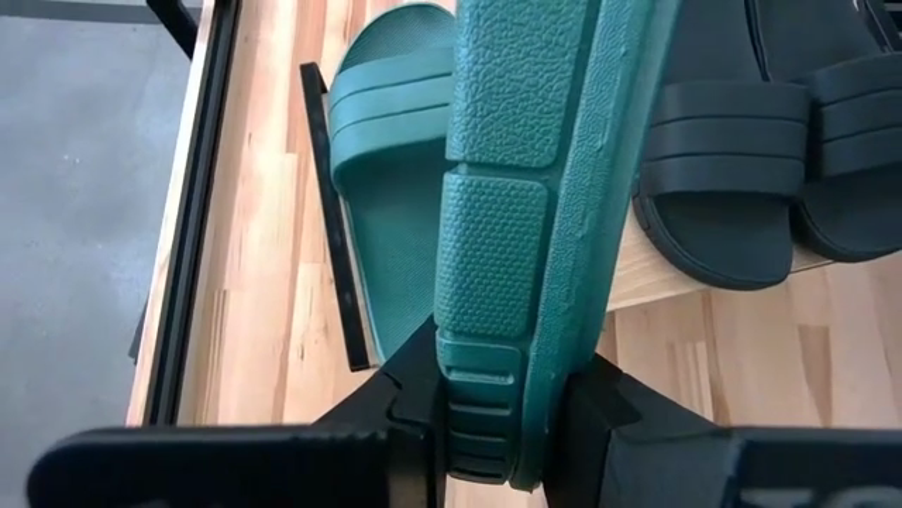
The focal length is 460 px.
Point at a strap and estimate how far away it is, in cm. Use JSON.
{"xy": [699, 174], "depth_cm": 27.1}
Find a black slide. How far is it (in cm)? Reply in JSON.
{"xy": [822, 54], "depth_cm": 31.5}
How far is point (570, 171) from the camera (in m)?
0.066
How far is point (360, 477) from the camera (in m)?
0.039
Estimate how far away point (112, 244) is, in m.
1.337
